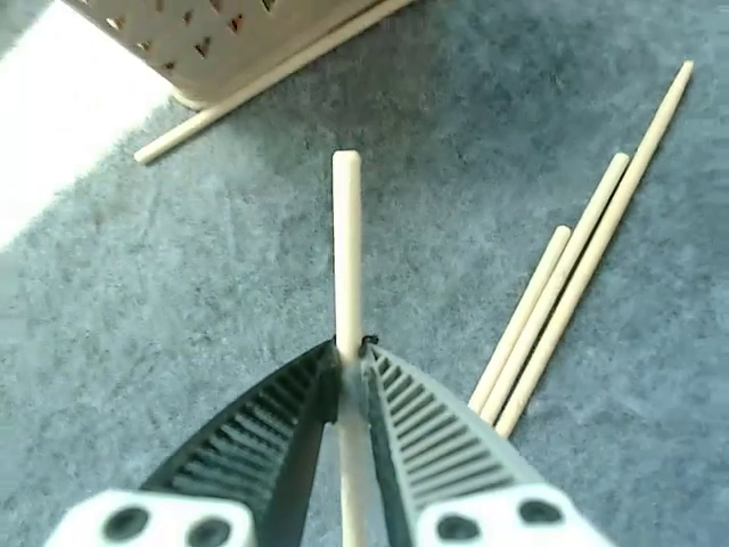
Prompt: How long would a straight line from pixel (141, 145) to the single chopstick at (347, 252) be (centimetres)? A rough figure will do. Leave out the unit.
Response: 15

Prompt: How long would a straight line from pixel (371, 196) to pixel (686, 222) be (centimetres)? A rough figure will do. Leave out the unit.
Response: 12

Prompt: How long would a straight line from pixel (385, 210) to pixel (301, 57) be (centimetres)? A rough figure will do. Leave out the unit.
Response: 8

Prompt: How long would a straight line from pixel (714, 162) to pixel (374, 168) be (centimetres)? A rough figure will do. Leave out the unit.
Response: 13

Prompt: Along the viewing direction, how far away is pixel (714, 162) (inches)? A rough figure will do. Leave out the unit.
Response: 8

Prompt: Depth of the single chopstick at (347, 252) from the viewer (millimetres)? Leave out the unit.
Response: 136

